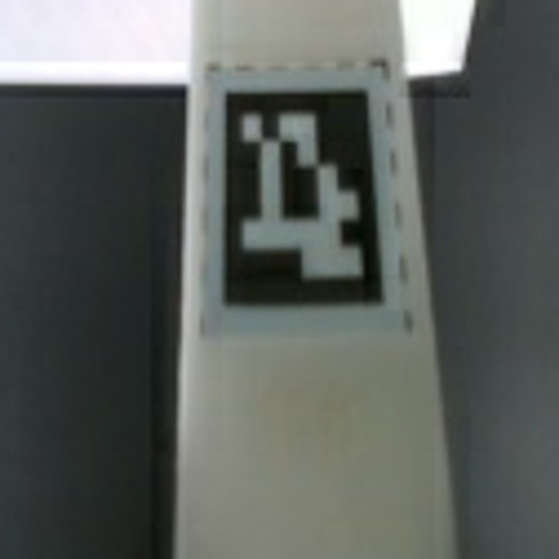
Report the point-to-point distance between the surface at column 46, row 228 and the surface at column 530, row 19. The surface at column 46, row 228 and the surface at column 530, row 19 sit about 175 millimeters from each other.
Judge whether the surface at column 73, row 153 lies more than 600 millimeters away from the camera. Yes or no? No
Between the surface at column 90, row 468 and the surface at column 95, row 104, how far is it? The estimated distance from the surface at column 90, row 468 to the surface at column 95, row 104 is 133 millimeters.
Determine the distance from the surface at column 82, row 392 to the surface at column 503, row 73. Measured in 3D, the distance from the surface at column 82, row 392 to the surface at column 503, row 73 is 190 millimeters.
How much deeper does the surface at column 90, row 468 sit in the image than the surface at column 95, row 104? The camera's distance to the surface at column 90, row 468 is greater than its distance to the surface at column 95, row 104 by 99 millimeters.
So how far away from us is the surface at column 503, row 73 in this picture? The camera sees the surface at column 503, row 73 at a depth of 235 millimeters.
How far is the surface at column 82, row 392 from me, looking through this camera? The surface at column 82, row 392 lies at roughly 308 millimeters from the camera.
